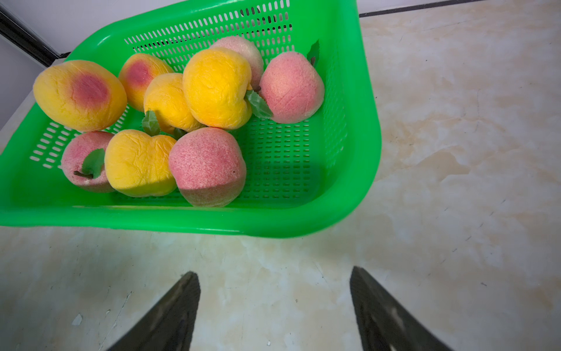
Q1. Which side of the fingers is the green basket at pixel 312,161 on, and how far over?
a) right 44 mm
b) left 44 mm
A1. a

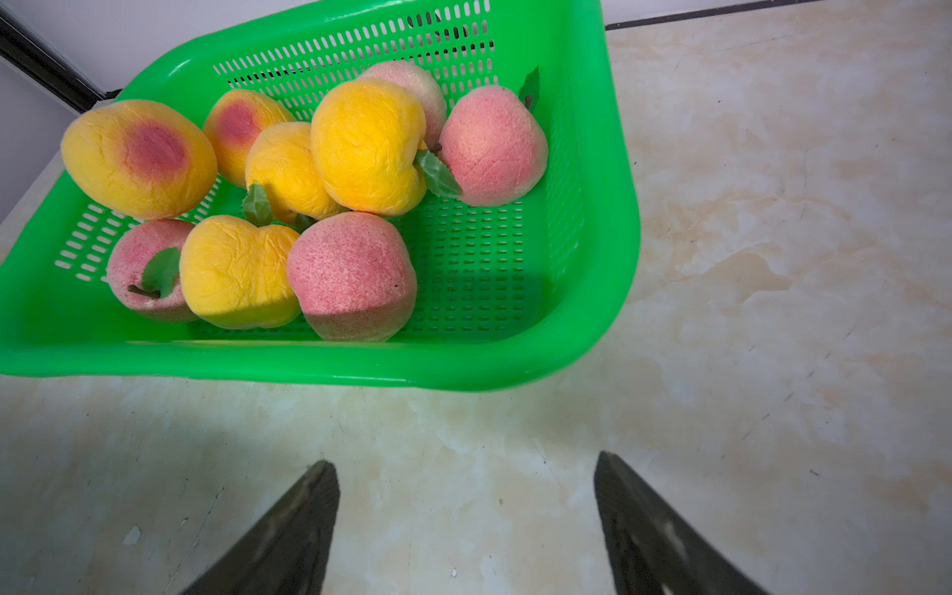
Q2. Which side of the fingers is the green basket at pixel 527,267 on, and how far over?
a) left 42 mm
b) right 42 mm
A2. b

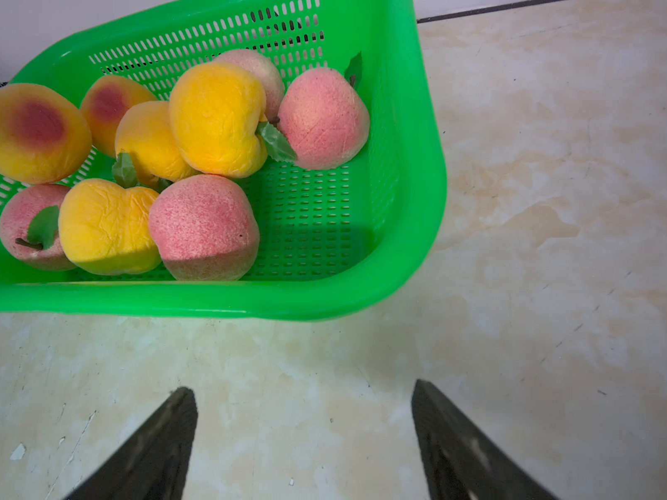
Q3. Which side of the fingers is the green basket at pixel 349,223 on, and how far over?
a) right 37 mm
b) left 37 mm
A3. a

